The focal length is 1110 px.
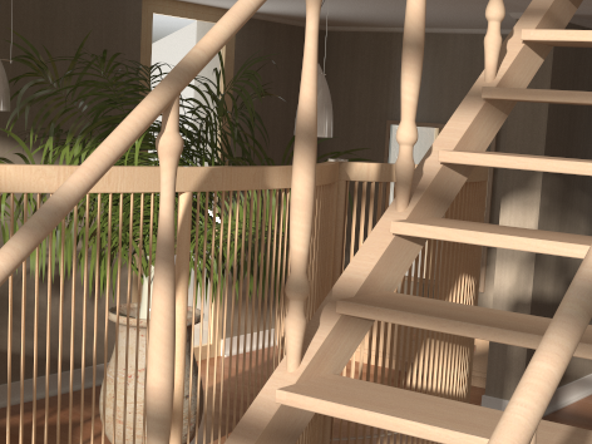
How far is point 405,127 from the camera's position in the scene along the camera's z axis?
2.71 metres

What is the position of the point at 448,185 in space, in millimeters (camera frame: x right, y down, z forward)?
(395, -96, 2867)

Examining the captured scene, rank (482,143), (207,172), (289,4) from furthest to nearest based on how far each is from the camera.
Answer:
(289,4) → (482,143) → (207,172)

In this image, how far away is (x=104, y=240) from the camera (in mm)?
5418

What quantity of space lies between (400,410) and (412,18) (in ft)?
3.23

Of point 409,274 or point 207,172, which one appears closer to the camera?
point 207,172

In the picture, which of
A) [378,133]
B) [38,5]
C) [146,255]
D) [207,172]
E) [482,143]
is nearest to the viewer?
[207,172]

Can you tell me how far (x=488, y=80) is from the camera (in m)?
3.05

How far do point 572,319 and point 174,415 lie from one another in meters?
1.28

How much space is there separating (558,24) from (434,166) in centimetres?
78

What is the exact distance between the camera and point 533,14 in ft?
10.6

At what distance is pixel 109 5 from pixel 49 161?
1.64 meters

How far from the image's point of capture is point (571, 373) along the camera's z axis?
23.4 feet

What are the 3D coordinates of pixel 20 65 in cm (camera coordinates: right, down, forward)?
(-151, -85, 628)

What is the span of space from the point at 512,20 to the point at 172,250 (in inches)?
208

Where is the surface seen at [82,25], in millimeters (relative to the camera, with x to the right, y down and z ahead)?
(-1232, -1132, 6607)

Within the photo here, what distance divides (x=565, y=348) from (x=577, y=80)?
569 centimetres

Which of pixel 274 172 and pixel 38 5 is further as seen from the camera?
pixel 38 5

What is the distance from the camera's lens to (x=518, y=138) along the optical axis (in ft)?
21.3

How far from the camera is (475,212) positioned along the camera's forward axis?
11.2 ft

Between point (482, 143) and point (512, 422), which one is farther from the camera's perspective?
point (482, 143)

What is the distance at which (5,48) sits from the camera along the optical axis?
20.3ft

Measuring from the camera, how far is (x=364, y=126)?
839 centimetres
